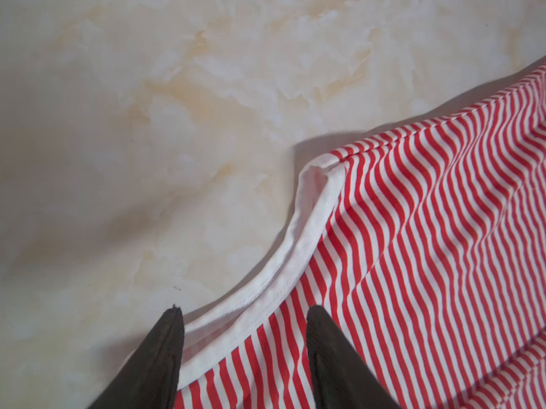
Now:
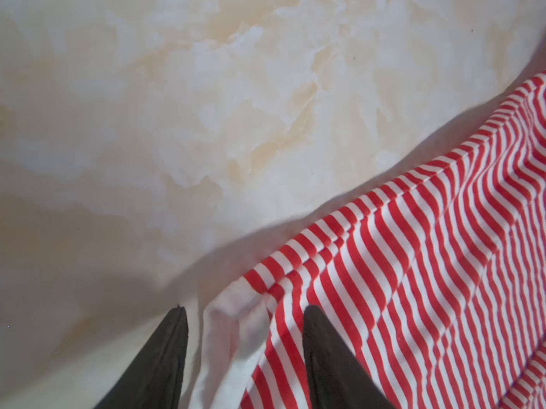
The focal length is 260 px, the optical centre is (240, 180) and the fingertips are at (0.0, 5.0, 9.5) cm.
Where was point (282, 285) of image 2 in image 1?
[353, 158]
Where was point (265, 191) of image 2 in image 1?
[336, 111]
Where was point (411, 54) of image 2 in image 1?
[438, 37]
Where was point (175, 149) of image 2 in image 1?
[284, 75]
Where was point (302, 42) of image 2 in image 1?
[362, 22]
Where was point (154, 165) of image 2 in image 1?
[272, 83]
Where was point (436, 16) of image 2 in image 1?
[457, 13]
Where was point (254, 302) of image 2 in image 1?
[337, 163]
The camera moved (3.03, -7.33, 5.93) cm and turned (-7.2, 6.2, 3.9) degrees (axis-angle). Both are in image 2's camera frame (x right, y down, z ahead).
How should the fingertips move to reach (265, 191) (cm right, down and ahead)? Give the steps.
Match in image 1: (336, 111)
Lens distortion: small
Corrected for the turn = (336, 111) rotated by (7.2, -6.2, -3.9) degrees = (303, 72)
Parallax in y = 72 - 191 = -119 px
Pixels from centre = 72 - 180 = -108 px
Depth = (focal length × move down - pixels from centre × move ahead) / parallax = (260 × (-7.33) - (-108) × 5.93) / (-119) = (-1905.8 - (-640.44)) / (-119) = -1265.36 / (-119) = 10.6 cm
Right of the camera = (x - centre x) × depth / focal length = (265 - 240) × 10.6 / 260 = 1.0 cm
Down from the camera = (y - centre y) × depth / focal length = (191 - 180) × 10.6 / 260 = 0.4 cm
From the fingertips = (right, down, depth) - fingertips = (1.0, 0.4, 10.6) - (0.0, 5.0, 9.5) = (1.0, -4.6, 1.1) cm
Between the fingers? no
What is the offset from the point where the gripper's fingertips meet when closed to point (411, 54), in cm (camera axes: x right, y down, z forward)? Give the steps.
Match in image 1: (438, 37)
Lens distortion: small, but non-square pixels can throw off triangulation
Depth ≈ 13.7 cm
Right of the camera ≈ 9.0 cm
Down from the camera ≈ -6.2 cm
From the fingertips = (right, down, depth) - fingertips = (9.0, -6.2, 13.7) - (0.0, 5.0, 9.5) = (9.0, -11.2, 4.2) cm
Between the fingers? no
